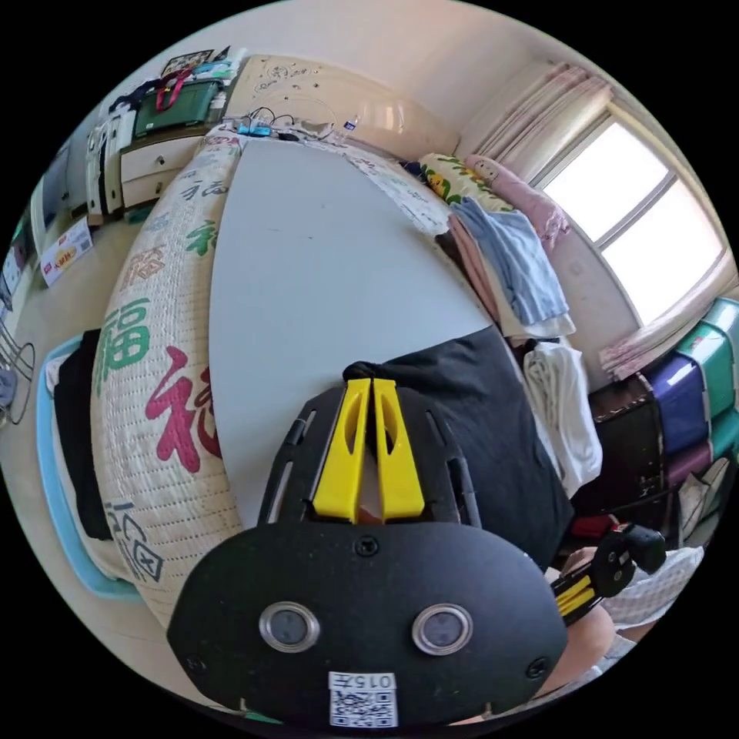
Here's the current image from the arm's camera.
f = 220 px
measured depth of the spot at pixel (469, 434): 24.6 cm
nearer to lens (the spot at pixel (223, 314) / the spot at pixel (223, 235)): The spot at pixel (223, 314)
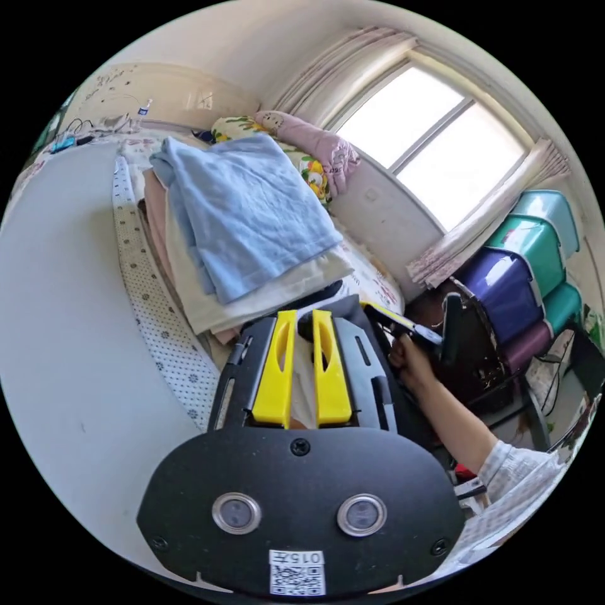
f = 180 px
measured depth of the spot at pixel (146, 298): 21.2 cm
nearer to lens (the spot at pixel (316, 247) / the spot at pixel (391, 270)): The spot at pixel (316, 247)
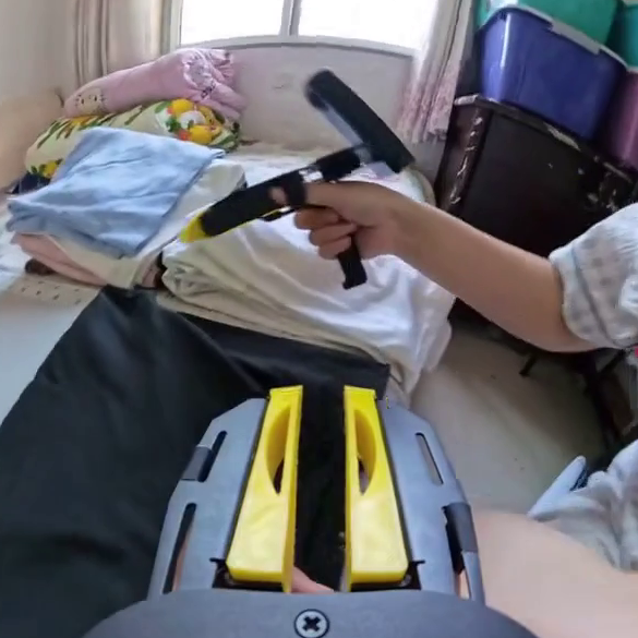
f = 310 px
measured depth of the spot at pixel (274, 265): 44.6 cm
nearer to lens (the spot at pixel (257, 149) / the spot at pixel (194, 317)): The spot at pixel (194, 317)
